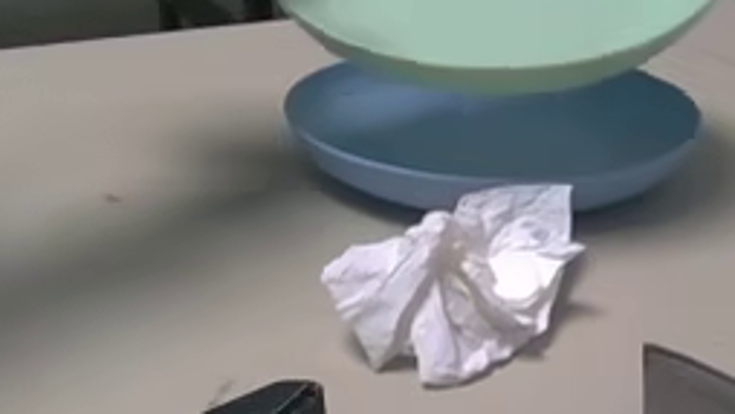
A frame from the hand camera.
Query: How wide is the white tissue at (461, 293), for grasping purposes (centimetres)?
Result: Approximately 5.4 cm.
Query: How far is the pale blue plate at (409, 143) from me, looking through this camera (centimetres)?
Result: The camera is 53.6 cm from the pale blue plate at (409, 143).
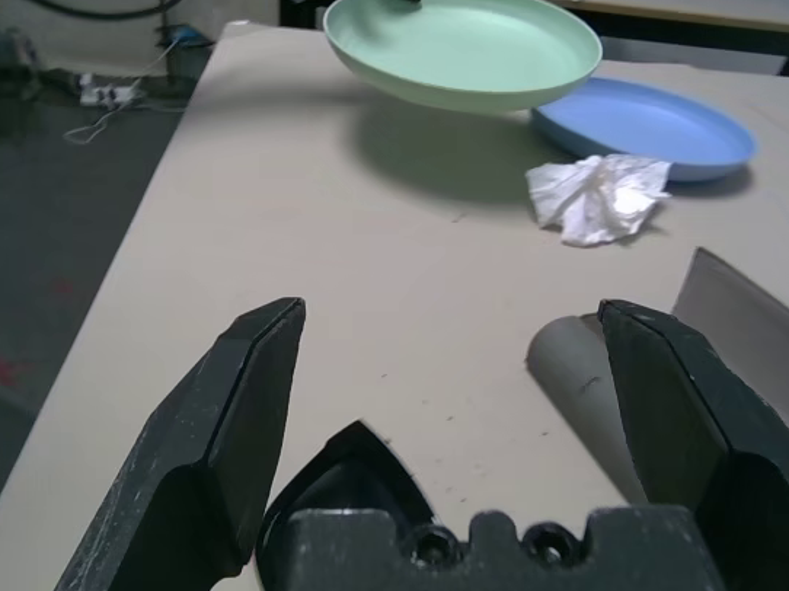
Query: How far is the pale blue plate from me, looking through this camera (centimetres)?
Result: The camera is 53.0 cm from the pale blue plate.
